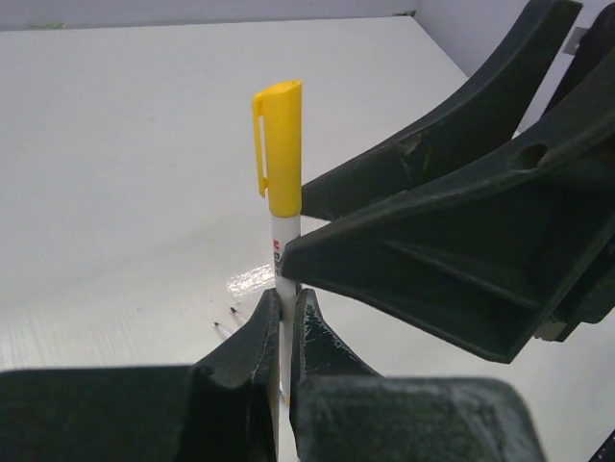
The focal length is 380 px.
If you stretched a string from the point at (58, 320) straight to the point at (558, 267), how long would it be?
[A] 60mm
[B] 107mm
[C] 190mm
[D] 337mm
[D]

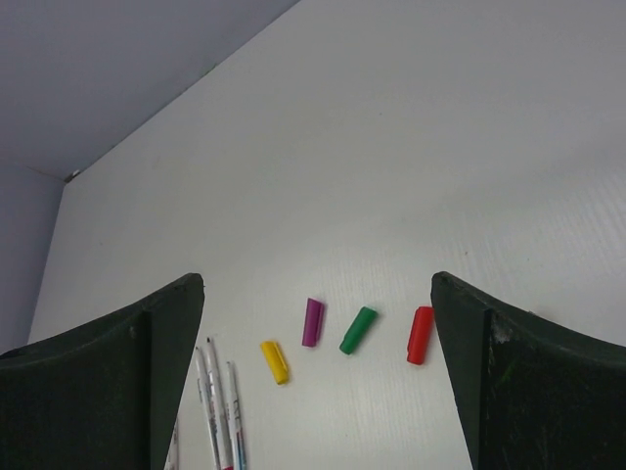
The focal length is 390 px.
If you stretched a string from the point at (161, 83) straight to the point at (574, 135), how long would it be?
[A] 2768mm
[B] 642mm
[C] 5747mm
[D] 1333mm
[B]

